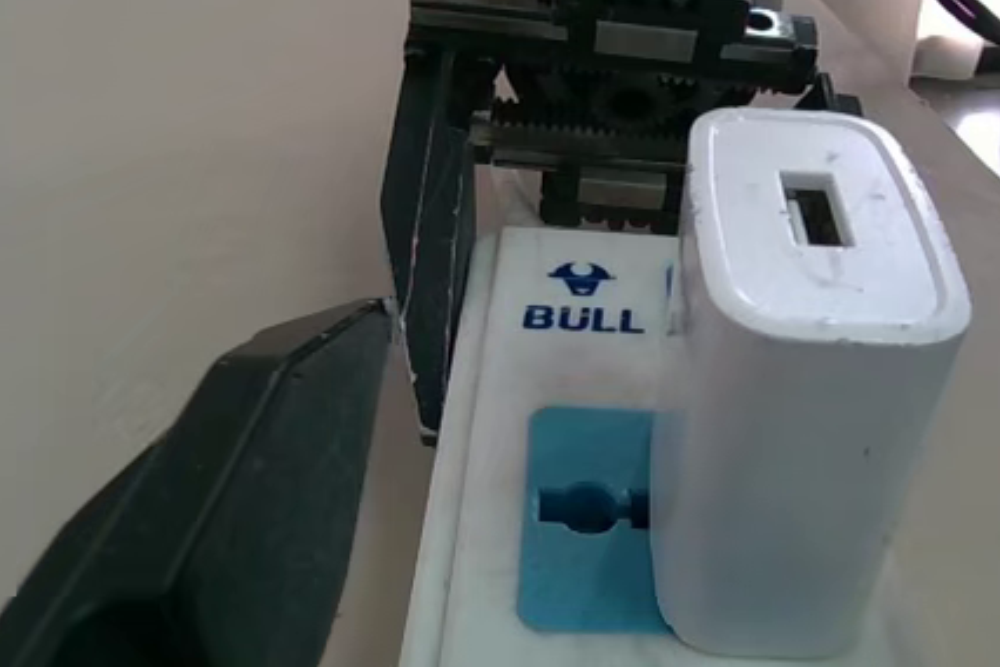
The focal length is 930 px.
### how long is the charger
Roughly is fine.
roughly 0.06 meters

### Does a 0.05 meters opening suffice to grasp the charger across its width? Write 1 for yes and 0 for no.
1

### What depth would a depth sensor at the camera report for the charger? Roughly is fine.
roughly 0.09 meters

